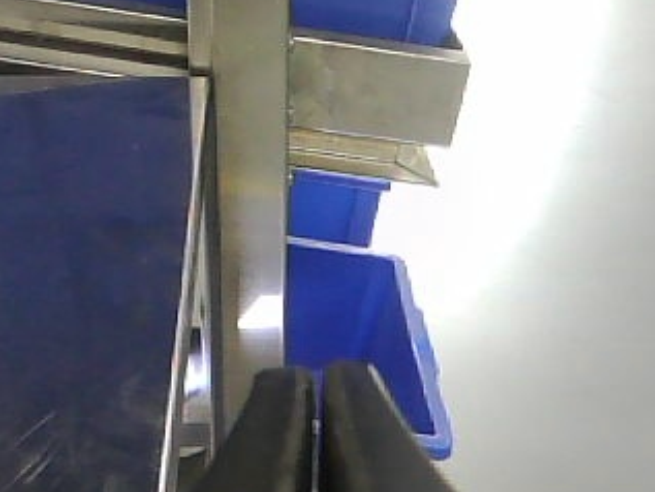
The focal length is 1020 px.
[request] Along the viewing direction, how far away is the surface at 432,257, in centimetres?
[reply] approx. 202.3 centimetres
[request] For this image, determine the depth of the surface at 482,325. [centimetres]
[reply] approx. 182.4 centimetres
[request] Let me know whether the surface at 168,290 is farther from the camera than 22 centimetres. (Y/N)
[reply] Y
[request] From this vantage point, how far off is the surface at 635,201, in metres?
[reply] approx. 2.259 metres
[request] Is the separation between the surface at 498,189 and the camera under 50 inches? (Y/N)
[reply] N
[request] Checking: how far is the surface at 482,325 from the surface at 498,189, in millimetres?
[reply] approx. 548 millimetres
